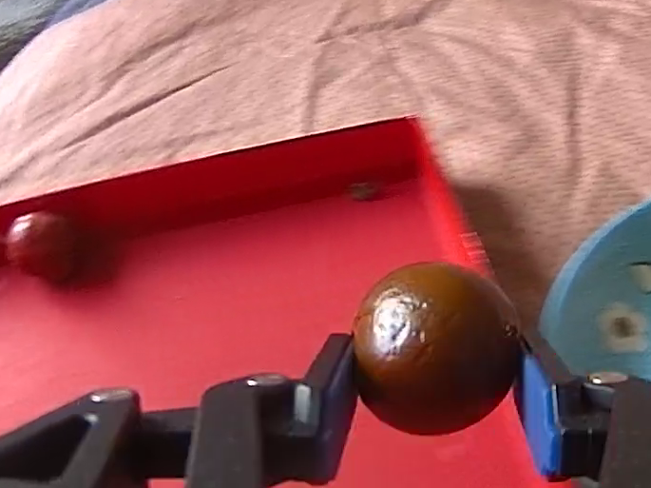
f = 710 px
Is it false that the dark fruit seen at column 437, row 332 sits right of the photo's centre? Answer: no
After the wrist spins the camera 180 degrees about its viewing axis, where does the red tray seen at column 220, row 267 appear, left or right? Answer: right
